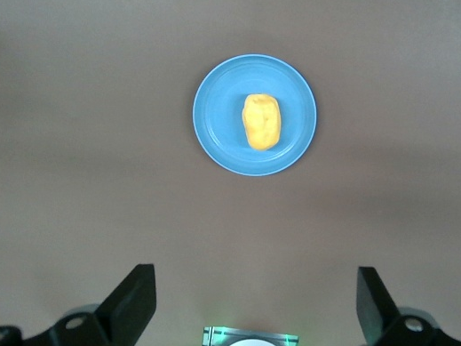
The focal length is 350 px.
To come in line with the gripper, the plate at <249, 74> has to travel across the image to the right.
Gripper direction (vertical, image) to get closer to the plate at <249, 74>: up.
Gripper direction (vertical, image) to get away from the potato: down.
